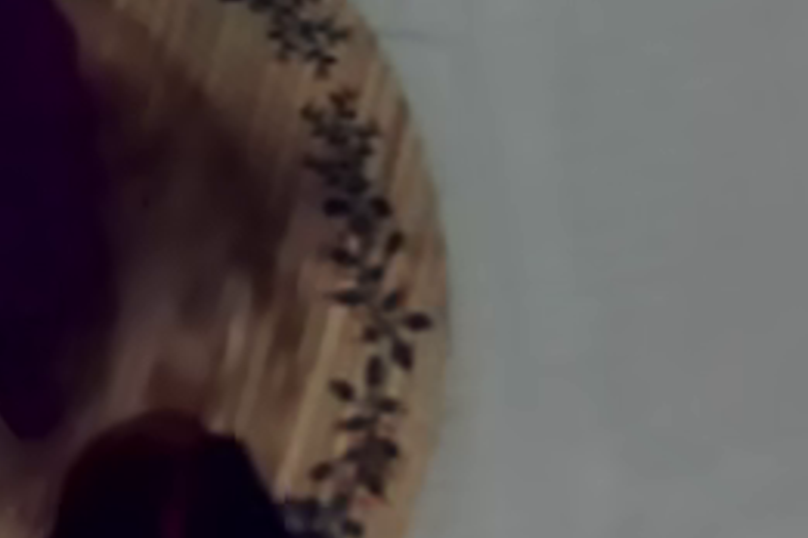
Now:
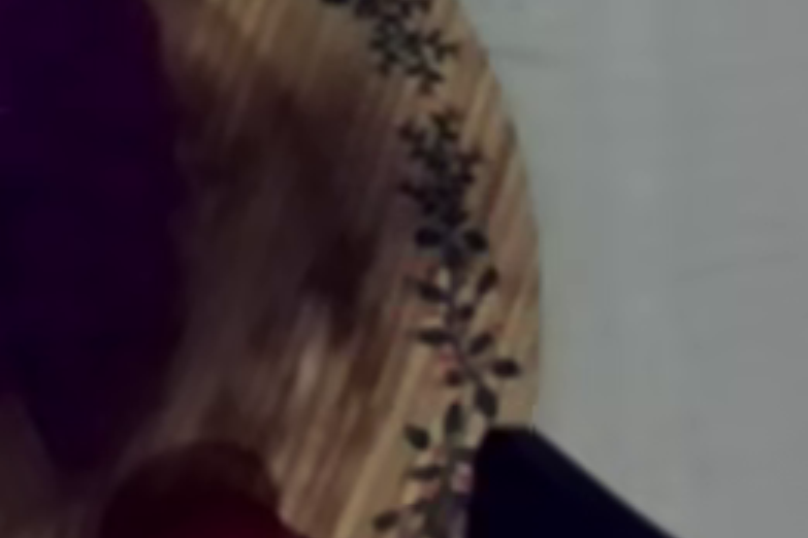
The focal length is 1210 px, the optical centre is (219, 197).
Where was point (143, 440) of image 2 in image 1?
[93, 413]
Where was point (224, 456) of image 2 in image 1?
[168, 422]
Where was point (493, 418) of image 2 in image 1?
[409, 370]
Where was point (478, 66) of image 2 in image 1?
[368, 48]
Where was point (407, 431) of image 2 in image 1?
[332, 385]
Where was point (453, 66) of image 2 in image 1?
[345, 50]
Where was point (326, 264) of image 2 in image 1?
[244, 238]
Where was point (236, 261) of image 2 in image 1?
[162, 241]
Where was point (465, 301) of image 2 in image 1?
[375, 263]
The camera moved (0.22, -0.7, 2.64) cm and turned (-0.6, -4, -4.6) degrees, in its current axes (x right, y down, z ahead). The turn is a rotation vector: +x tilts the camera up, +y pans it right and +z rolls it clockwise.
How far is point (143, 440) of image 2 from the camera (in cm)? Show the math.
In image 1: (93, 413)
Lens distortion: small
With the camera's turn undone = (93, 413) rotated by (0.6, 4, 4.6) degrees = (162, 392)
Disparity in y = 392 − 440 = -48 px
Pixels from centre = 392 − 197 = 195 px
Depth = (focal length × move down − pixels from centre × move ahead) ÷ disparity = (1210 × (-0.7) − 195 × 2.64) ÷ (-48) = (-847 − 514.8) ÷ (-48) = -1361.8 ÷ (-48) = 28.4 cm
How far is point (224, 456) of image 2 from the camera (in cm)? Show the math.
In image 1: (168, 422)
Lens distortion: small
With the camera's turn undone = (168, 422) rotated by (0.6, 4, 4.6) degrees = (235, 407)
Disparity in y = 407 − 456 = -49 px
Pixels from centre = 407 − 197 = 210 px
Depth = (focal length × move down − pixels from centre × move ahead) ÷ disparity = (1210 × (-0.7) − 210 × 2.64) ÷ (-49) = (-847 − 554.4) ÷ (-49) = -1401.4 ÷ (-49) = 28.6 cm
